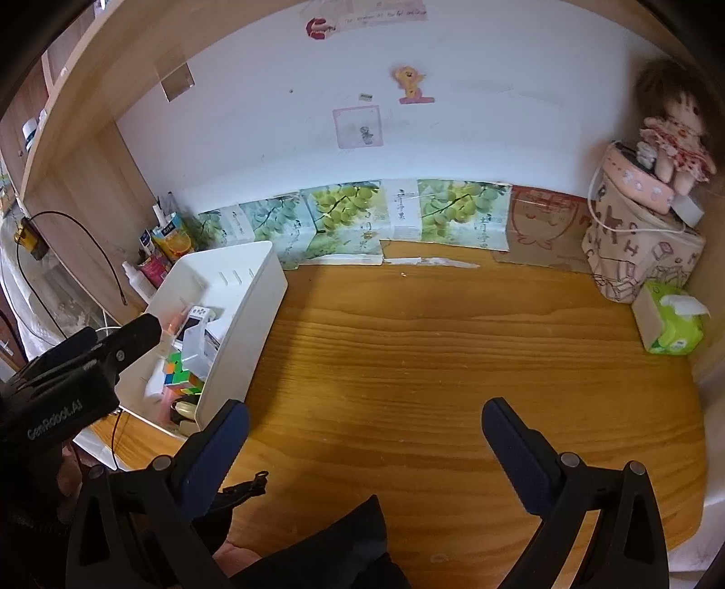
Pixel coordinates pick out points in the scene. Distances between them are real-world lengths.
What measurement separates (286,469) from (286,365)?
0.463 feet

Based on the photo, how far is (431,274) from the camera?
1.382 feet

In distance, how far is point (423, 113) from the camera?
31.7 centimetres

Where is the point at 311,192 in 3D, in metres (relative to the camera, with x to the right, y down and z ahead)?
(-0.103, -0.235, 0.471)

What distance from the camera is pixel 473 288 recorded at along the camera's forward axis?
391 millimetres

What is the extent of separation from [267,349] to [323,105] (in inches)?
15.10

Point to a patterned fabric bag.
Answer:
[635,254]

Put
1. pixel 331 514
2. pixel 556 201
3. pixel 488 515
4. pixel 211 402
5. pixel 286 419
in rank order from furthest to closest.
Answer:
pixel 556 201 → pixel 286 419 → pixel 211 402 → pixel 331 514 → pixel 488 515

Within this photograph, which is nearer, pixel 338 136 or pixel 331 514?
pixel 331 514

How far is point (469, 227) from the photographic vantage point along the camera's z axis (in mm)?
463

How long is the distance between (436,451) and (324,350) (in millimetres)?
197

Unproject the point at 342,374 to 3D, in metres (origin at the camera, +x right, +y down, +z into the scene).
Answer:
(-0.031, 0.068, 0.348)

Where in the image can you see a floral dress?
(673, 136)

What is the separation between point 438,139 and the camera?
347 mm

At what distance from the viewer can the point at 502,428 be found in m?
0.087

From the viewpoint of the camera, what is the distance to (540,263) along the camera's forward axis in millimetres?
392

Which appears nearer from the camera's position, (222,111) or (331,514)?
(331,514)

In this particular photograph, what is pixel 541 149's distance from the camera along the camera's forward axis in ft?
1.001

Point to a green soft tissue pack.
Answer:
[675,326]

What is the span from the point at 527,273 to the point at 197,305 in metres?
0.605
